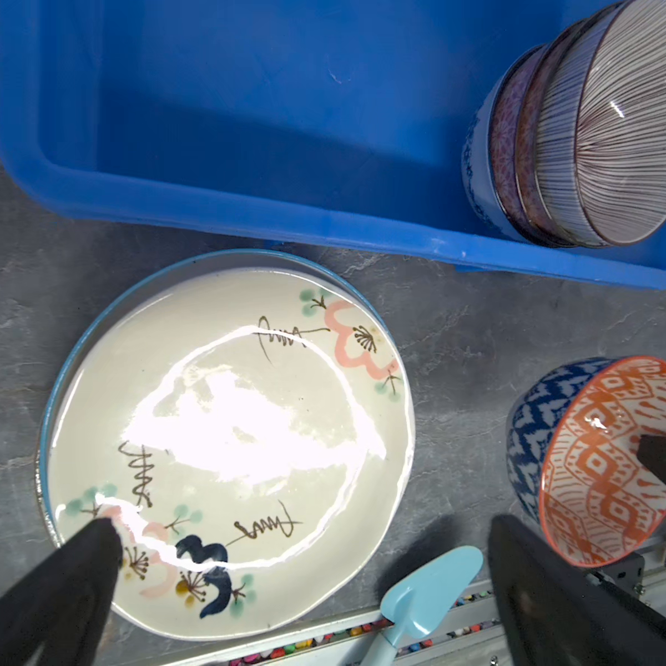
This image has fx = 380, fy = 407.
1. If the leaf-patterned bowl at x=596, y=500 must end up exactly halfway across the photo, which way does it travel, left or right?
left
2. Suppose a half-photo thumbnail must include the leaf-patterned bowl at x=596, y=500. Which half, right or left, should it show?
right
